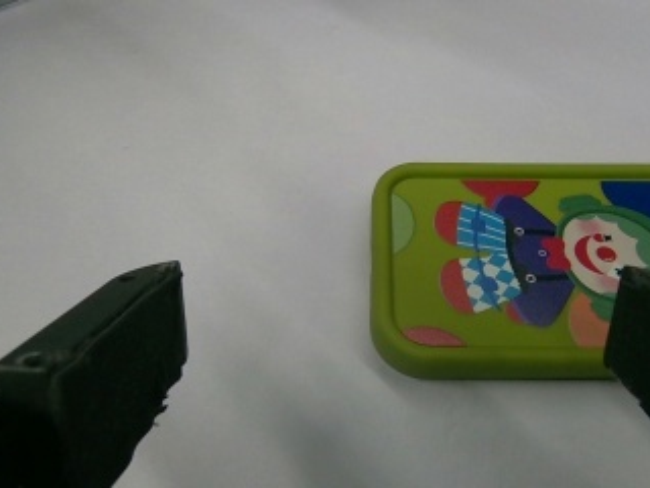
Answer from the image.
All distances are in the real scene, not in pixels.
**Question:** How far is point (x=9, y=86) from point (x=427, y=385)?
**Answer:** 24.3 centimeters

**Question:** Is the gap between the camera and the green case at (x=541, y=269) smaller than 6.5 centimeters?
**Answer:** no

